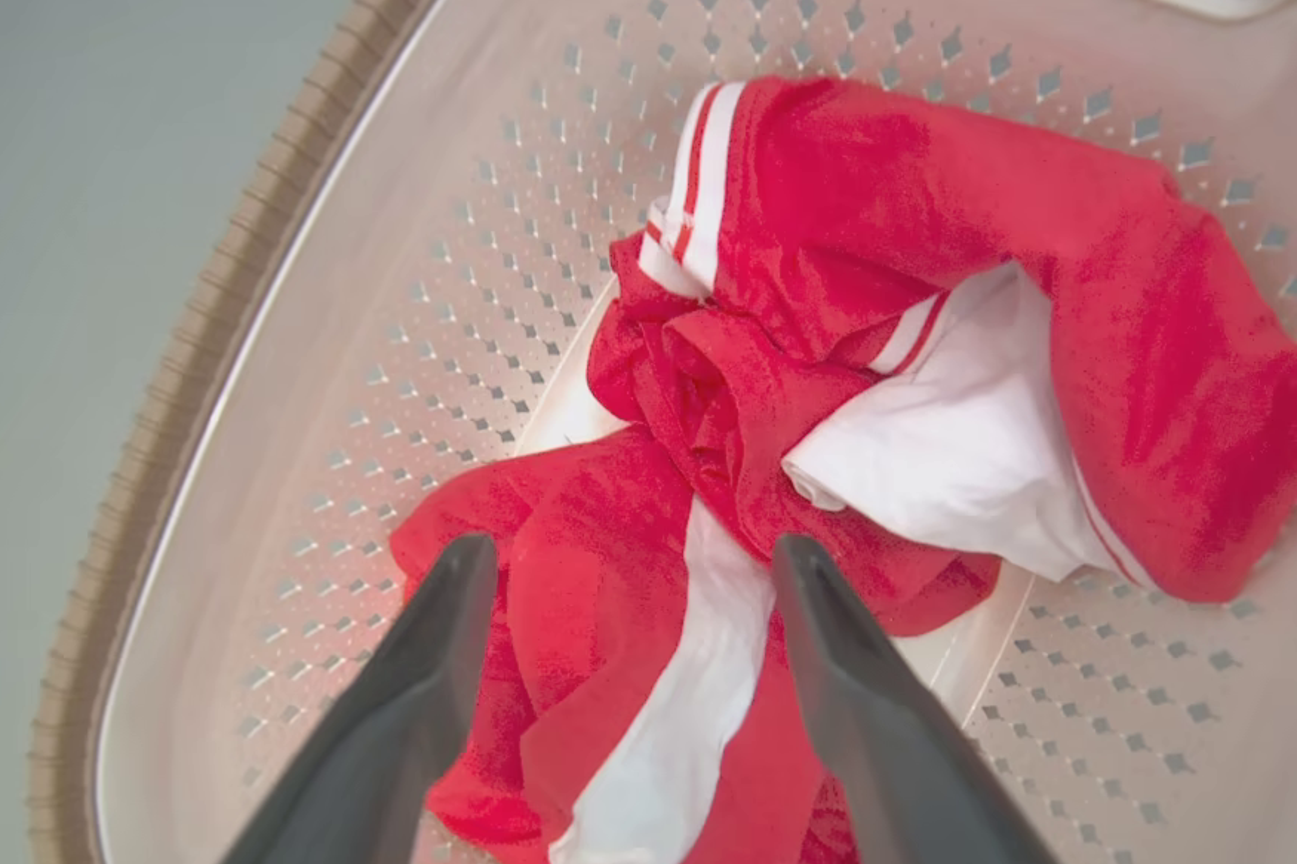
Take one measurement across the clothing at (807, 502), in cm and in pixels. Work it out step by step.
Real size ≈ 26.0 cm
Opposite edges: (468, 843), (1149, 161)
Size in the image = √((1149 - 468)² + (843 - 161)²) = 964 px
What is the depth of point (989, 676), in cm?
22.9
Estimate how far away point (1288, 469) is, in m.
0.136
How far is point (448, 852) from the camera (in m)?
0.230
